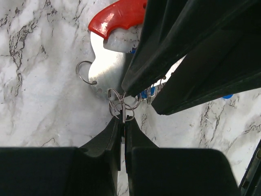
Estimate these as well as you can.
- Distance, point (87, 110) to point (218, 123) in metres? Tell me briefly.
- That's roughly 0.160 m.
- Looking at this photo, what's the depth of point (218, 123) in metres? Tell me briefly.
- The camera is 0.199 m from point (218, 123).
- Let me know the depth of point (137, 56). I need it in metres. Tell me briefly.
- Roughly 0.091 m from the viewpoint.
